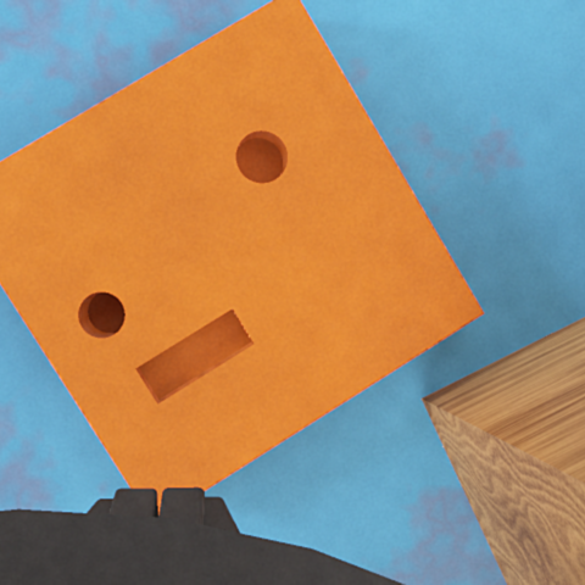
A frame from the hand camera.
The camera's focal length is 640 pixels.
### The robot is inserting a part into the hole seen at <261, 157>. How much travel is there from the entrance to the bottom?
7 mm

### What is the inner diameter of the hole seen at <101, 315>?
10 mm

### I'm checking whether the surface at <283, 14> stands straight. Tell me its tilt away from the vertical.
90 degrees

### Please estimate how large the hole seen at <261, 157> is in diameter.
11 mm

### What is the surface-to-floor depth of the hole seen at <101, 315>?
14 mm

